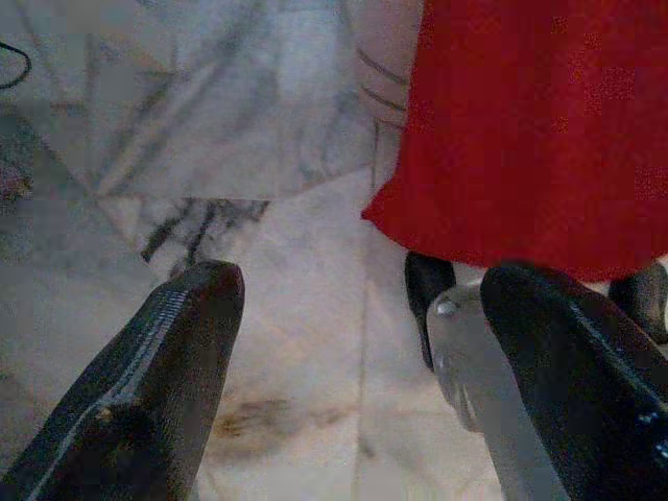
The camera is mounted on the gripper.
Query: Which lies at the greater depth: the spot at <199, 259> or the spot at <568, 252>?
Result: spot at <199, 259>
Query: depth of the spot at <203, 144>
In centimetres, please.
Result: 62.3
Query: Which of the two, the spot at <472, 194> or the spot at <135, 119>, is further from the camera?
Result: spot at <135, 119>
